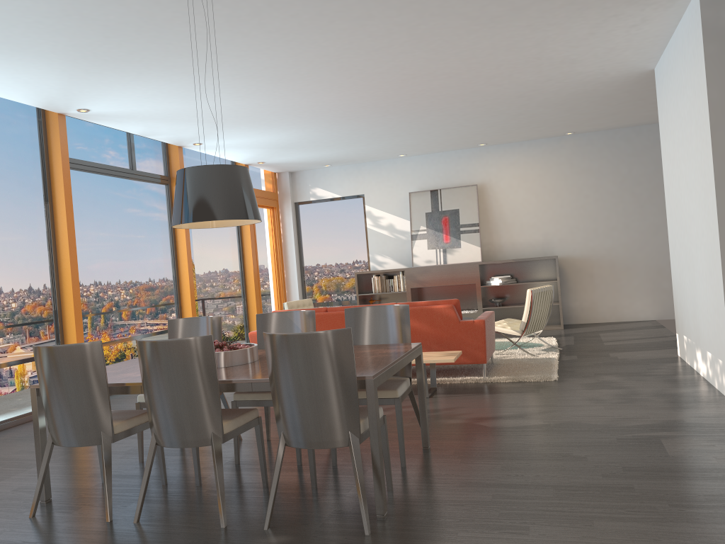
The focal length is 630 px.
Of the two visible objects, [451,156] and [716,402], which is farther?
[451,156]

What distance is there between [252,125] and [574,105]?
4.24m

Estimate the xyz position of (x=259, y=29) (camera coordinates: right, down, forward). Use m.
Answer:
(-0.80, -1.83, 4.85)

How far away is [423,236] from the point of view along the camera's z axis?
11.0 metres

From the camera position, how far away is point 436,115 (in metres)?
8.21

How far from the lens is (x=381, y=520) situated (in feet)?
10.1

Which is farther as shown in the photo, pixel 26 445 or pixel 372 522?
pixel 26 445

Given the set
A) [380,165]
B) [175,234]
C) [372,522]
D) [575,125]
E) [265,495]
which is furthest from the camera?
[380,165]

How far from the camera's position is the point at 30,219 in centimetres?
646

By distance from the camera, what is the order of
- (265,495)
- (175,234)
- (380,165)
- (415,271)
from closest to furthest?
(265,495), (175,234), (415,271), (380,165)

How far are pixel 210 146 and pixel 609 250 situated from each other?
653 cm

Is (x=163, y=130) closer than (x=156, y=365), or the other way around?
(x=156, y=365)

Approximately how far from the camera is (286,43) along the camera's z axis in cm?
520

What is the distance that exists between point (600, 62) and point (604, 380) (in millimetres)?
3233

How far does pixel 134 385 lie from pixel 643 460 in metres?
2.95

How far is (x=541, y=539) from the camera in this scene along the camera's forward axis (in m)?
2.75

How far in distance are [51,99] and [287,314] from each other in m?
3.52

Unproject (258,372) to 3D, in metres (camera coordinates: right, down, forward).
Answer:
(-0.59, 0.59, 3.54)

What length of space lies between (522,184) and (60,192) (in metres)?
7.20

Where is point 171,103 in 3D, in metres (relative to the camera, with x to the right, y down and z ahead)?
(-2.02, -1.73, 6.65)

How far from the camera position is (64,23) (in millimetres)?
4442

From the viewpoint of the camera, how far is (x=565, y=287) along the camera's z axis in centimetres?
1054

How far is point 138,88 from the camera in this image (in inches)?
238
